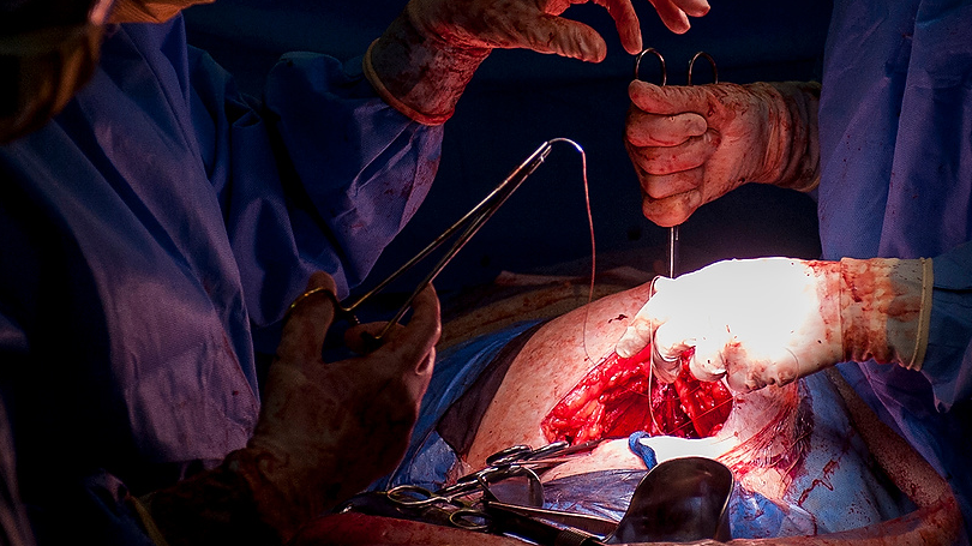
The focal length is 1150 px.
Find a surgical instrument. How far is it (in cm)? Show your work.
Position in the image: (455, 228)
Edge pixels: (346, 322), (574, 141)
Size in pixels = sqrt((574 - 346)**2 + (322 - 141)**2) = 291 px
True size ~ 18.8 cm
Depth = focal length * true size / size in pixels = 1150 * 18.8 / 291 = 74.3 cm
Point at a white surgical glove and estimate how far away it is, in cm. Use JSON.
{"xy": [517, 19], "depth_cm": 85.0}
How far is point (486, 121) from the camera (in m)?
1.173
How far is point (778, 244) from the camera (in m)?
1.190
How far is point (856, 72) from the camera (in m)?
0.861
